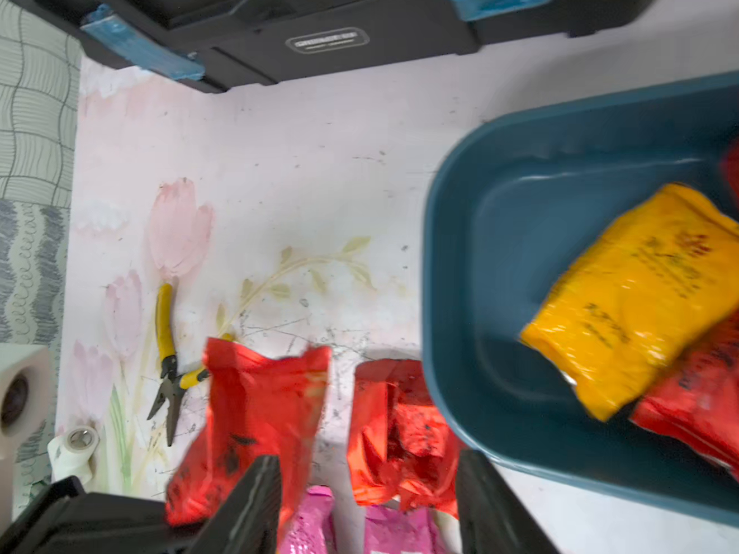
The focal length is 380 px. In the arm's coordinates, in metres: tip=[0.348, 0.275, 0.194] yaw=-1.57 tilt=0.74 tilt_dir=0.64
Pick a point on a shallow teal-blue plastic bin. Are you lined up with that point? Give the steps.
Shallow teal-blue plastic bin: at (546, 174)
Spot straight below the gripper: (492, 370)
Gap right in the image ≈ 0.037 m
Gap up in the image ≈ 0.116 m
Image right, in the arm's axes = (cos(yaw), sin(yaw)) = (cos(-1.57), sin(-1.57)) = (0.001, -1.000)
Image up, in the arm's axes = (-sin(yaw), cos(yaw)) = (1.000, 0.001)
Move = gap right × image right + gap up × image up = 0.037 × (0.001, -1.000) + 0.116 × (1.000, 0.001) = (0.116, -0.037) m
New position = tip + move = (0.348, 0.275) + (0.116, -0.037) = (0.464, 0.238) m
Length of the move = √(0.116² + (-0.037)²) = 0.122 m
Lined up (within 0.02 m)? 0.122 ≥ 0.02, so no
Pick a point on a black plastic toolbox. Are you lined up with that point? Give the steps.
Black plastic toolbox: at (278, 4)
Spot straight below the gripper: (492, 370)
Gap right in the image ≈ -0.094 m
Gap up in the image ≈ 0.200 m
Image right, in the arm's axes = (cos(yaw), sin(yaw)) = (cos(-1.57), sin(-1.57)) = (0.001, -1.000)
Image up, in the arm's axes = (-sin(yaw), cos(yaw)) = (1.000, 0.001)
Move = gap right × image right + gap up × image up = -0.094 × (0.001, -1.000) + 0.200 × (1.000, 0.001) = (0.200, 0.094) m
New position = tip + move = (0.348, 0.275) + (0.200, 0.094) = (0.548, 0.369) m
Length of the move = √(0.200² + 0.094²) = 0.221 m
Lined up (within 0.02 m)? 0.221 ≥ 0.02, so no
